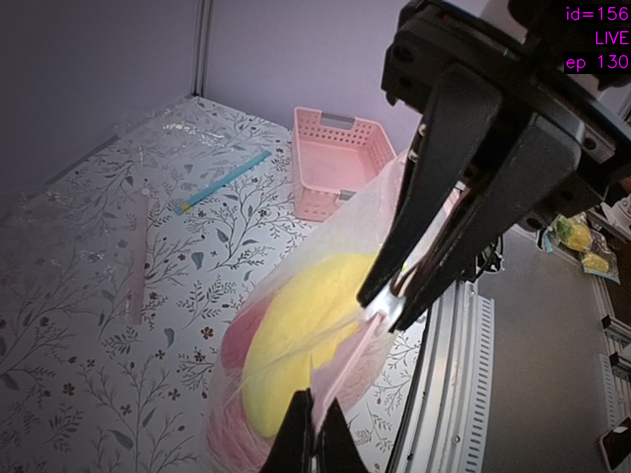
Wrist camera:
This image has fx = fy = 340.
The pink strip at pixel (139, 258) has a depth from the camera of 45.3 cm.
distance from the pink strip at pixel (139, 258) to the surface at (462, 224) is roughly 47.2 cm
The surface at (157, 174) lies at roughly 58.4 cm from the camera.
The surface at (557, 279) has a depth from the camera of 66.0 cm.
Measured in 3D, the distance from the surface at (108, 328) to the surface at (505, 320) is 64.0 cm.
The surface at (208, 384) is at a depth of 36.0 cm.
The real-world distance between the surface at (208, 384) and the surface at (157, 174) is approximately 40.4 cm.
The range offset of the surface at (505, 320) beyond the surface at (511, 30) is 43.9 cm.
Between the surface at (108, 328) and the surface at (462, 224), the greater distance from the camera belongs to the surface at (108, 328).
